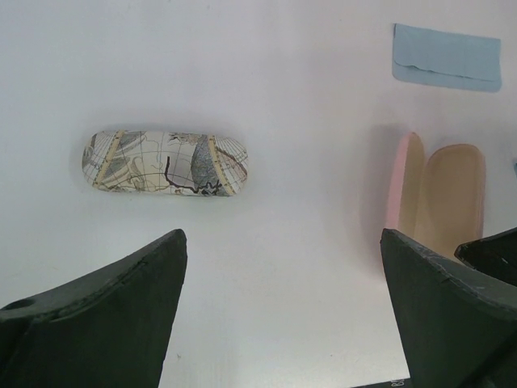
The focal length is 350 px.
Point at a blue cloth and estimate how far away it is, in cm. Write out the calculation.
Position in the image: (446, 60)
Endpoints: (393, 51), (499, 66)
Apparent span = √((499 - 393)² + (66 - 51)²) = 107 px
Physical span ≈ 13.5 cm
Distance from the camera = focal length · physical span / apparent span = 350 · 13.5 / 107 = 44.2 cm
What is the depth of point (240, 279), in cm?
34.4
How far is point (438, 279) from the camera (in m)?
0.094
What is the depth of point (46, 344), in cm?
6.3
